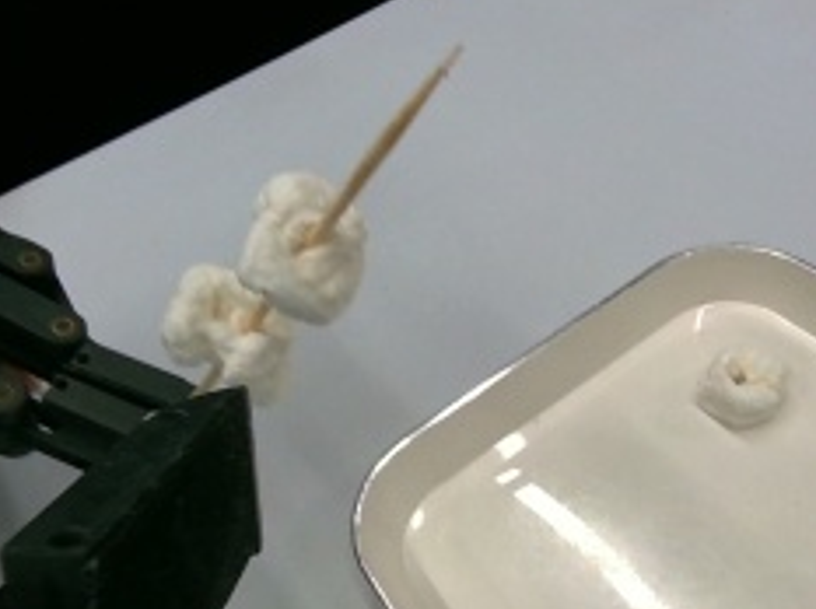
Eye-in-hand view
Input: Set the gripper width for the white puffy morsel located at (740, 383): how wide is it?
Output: ~2.1 cm
